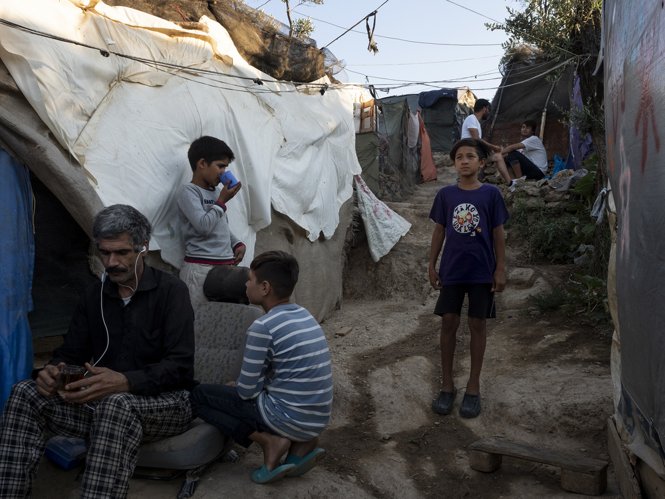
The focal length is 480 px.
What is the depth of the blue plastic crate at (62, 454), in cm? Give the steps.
Endpoints: (43, 453), (86, 453)
Real size ≈ 21.1 cm
Size in pixels = 86 - 43 = 43 px
Distance from the camera = focal length × real size / size in pixels = 480 × 21.1 / 43 = 235.5 cm
